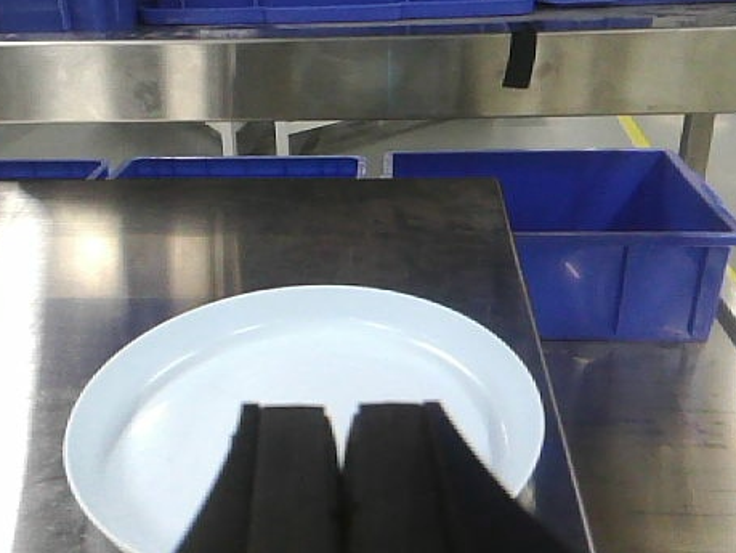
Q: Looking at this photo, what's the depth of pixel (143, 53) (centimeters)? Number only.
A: 55.4
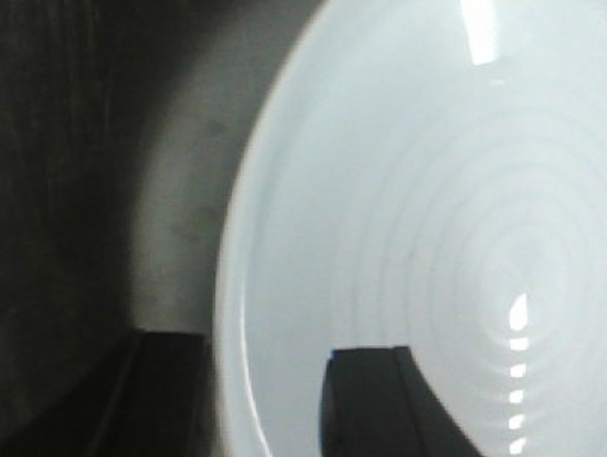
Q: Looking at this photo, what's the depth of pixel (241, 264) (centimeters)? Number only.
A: 15.9
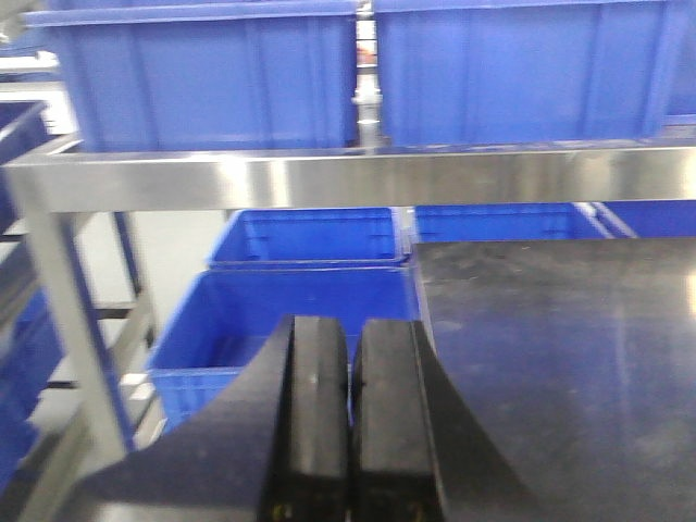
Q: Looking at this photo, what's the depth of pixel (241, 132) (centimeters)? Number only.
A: 63.5
